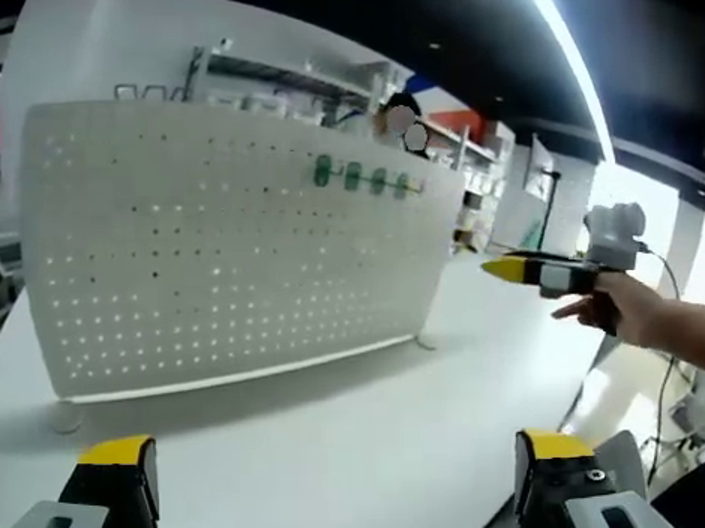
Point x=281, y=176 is 300 mm above the work surface.
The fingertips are 232 mm off the work surface.
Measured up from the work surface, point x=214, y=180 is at 289 mm.
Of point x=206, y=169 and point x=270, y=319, point x=206, y=169 is higher.
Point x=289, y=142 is 343 mm above the work surface.
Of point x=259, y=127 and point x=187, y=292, point x=259, y=127 is higher.
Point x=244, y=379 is 0 mm above the work surface.
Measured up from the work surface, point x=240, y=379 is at 0 mm.
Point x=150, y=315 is 128 mm above the work surface.
